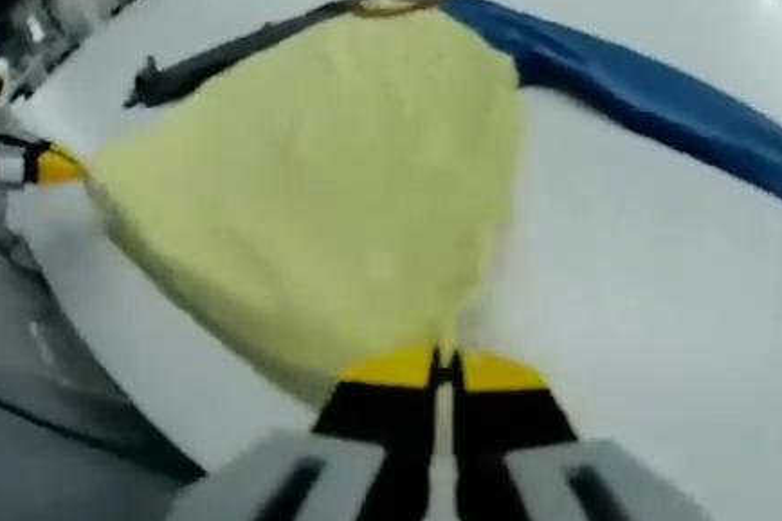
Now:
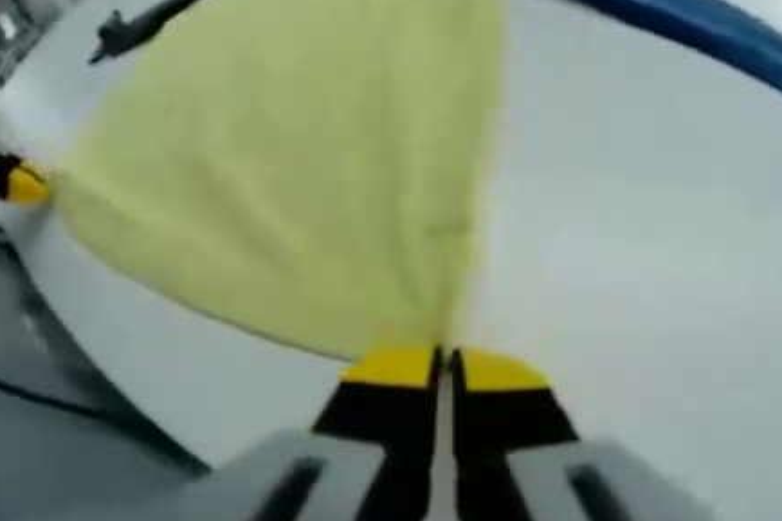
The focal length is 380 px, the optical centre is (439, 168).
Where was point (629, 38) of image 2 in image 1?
[632, 149]
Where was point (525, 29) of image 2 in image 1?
[538, 139]
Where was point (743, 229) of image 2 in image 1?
[705, 337]
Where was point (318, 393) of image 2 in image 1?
hidden
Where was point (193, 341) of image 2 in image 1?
[238, 397]
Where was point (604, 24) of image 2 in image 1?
[611, 133]
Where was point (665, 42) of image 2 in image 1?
[665, 151]
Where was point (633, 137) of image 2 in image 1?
[620, 255]
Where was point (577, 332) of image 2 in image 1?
hidden
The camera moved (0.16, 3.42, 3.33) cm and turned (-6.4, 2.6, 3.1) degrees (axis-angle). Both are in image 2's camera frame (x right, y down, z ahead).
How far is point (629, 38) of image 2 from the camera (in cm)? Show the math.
In image 1: (632, 149)
Lens distortion: too large to triangulate
Depth: about 20.2 cm
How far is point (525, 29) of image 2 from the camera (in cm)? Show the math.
In image 1: (538, 139)
Lens distortion: too large to triangulate
Depth: about 21.8 cm
